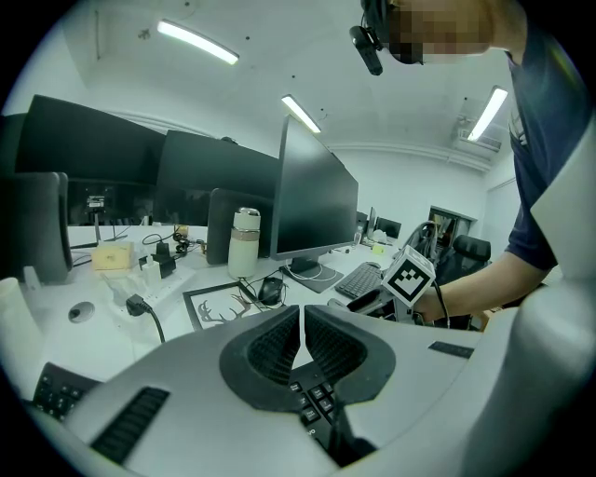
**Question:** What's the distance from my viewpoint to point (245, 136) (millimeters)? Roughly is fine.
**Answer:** 2625 millimeters

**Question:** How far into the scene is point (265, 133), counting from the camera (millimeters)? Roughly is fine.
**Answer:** 2991 millimeters

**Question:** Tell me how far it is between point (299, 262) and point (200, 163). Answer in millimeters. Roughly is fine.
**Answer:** 540 millimeters

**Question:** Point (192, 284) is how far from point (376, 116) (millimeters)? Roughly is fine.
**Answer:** 4020 millimeters

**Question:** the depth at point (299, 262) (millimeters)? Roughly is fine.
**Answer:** 506 millimeters

